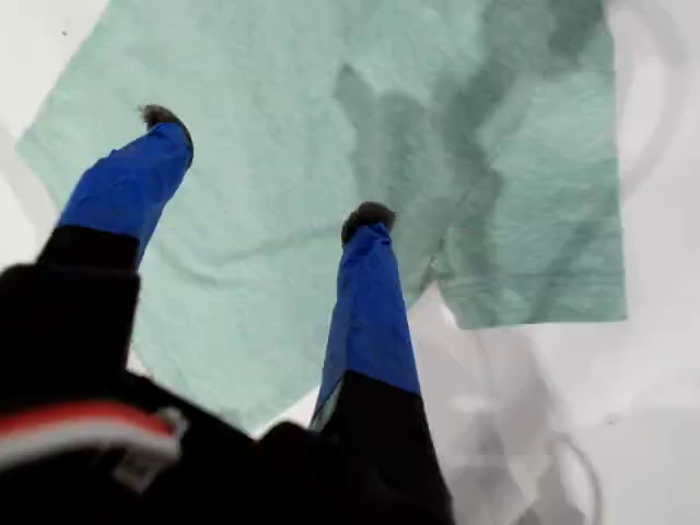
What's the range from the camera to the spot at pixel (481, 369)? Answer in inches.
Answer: About 11.9 in from the camera.
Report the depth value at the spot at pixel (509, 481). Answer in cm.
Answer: About 31.3 cm.
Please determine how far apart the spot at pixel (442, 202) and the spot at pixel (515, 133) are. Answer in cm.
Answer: Just about 4.9 cm.
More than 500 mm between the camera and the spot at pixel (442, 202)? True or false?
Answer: False
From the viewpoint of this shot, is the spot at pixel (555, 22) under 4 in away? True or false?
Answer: False
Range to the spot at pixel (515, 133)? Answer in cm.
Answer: Around 26.3 cm.
